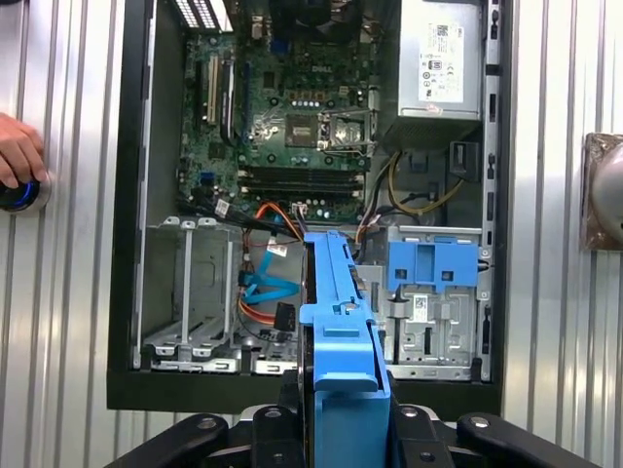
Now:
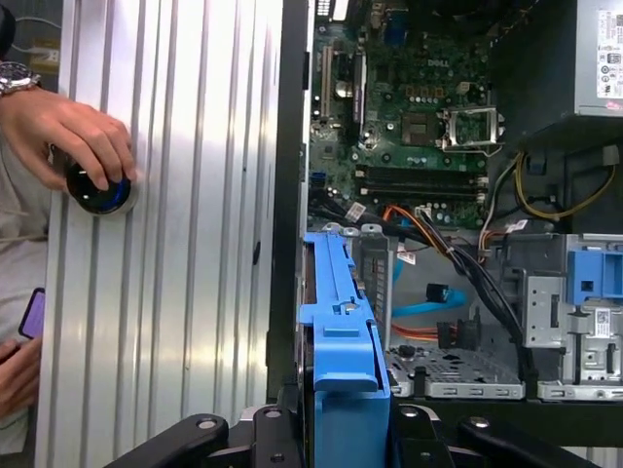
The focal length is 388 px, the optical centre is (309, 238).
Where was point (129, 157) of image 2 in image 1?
[38, 160]
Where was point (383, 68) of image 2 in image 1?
[269, 75]
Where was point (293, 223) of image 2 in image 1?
[133, 220]
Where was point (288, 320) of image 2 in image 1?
[126, 302]
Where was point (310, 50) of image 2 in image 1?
[154, 63]
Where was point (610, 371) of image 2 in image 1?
[428, 353]
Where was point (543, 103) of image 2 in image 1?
[389, 106]
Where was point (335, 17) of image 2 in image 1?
[223, 29]
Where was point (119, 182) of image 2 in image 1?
[27, 183]
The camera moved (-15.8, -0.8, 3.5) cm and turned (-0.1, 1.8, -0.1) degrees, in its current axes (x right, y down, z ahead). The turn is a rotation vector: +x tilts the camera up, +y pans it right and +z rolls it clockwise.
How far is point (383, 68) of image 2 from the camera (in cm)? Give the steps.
Match in image 1: (269, 75)
Lens distortion: small
With the camera's turn undone = (269, 75) rotated by (0.1, -1.8, 0.1) degrees = (257, 74)
Shift in x = 257 − 383 = -126 px
Pixels from centre = 257 − 309 = -52 px
Depth = (focal length × move right − pixels from centre × move ahead) / shift = (388 × (-15.8) − (-52) × 3.5) / (-126) = (-6130.4 − (-182)) / (-126) = -5948.4 / (-126) = 47.2 cm
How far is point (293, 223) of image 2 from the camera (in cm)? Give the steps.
Match in image 1: (133, 220)
Lens distortion: small
With the camera's turn undone = (133, 220) rotated by (0.1, -1.8, 0.1) degrees = (118, 219)
Shift in x = 118 − 293 = -175 px
Pixels from centre = 118 − 309 = -191 px
Depth = (focal length × move right − pixels from centre × move ahead) / shift = (388 × (-15.8) − (-191) × 3.5) / (-175) = (-6130.4 − (-668.5)) / (-175) = -5461.9 / (-175) = 31.2 cm
